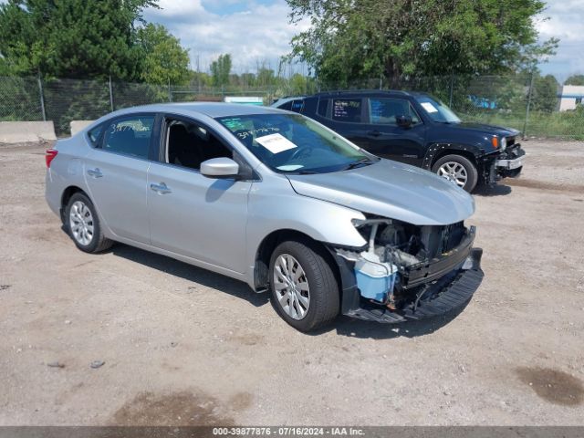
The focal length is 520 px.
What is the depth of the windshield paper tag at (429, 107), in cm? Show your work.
Edge pixels: (420, 103), (437, 111)
True size ≈ 34.9 cm
Size in pixels = √((437 - 420)² + (111 - 103)²) = 19 px
Depth = focal length × true size / size in pixels = 520 × 34.9 / 19 = 955.2 cm
